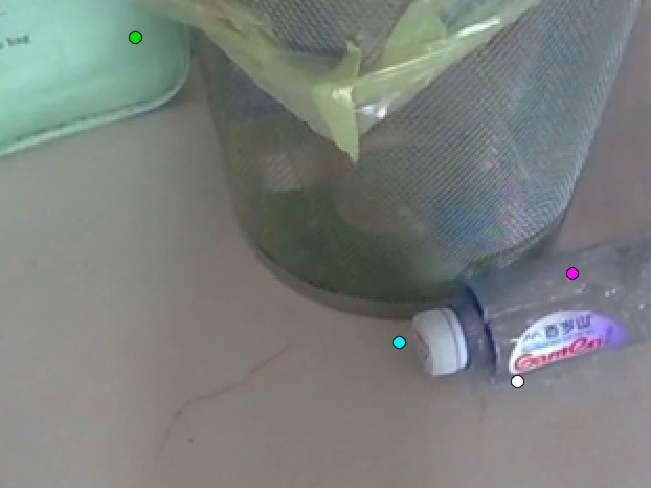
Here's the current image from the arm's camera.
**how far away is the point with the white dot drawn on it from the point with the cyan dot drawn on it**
~6.5 centimetres.

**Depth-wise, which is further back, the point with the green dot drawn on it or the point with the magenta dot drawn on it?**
The point with the green dot drawn on it.

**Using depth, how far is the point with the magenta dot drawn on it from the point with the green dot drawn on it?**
~31.5 centimetres.

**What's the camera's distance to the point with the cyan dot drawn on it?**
~44.8 centimetres.

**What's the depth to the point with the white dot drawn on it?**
~43.2 centimetres.

